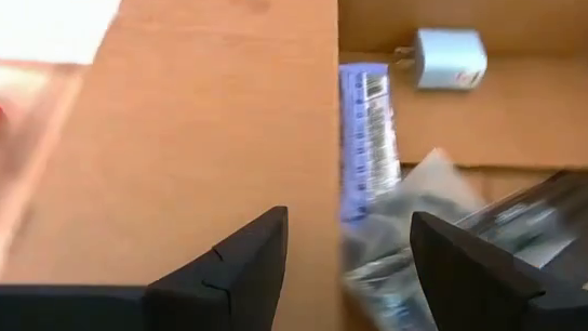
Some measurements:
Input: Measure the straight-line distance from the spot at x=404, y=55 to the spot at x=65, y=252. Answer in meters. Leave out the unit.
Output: 0.26
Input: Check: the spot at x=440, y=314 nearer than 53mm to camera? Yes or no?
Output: no
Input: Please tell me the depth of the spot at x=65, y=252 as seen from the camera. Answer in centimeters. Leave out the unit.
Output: 11
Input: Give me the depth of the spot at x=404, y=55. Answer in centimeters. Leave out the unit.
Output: 28
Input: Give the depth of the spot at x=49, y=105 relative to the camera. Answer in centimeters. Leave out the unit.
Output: 27
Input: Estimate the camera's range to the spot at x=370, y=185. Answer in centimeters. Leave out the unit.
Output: 20
